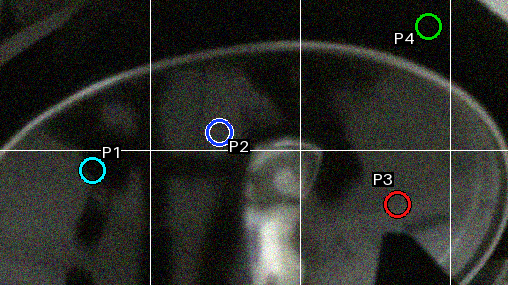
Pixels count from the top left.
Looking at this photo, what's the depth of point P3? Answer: It's roughly 7.8 inches from the lens.
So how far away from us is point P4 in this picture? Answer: Depth: 5.9 inches.
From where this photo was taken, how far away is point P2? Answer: Looks like 6.2 inches.
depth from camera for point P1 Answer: That's 6.2 inches.
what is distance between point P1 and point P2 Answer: I'd say 1.3 inches.
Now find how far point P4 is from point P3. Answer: Straight line: 2.5 inches.
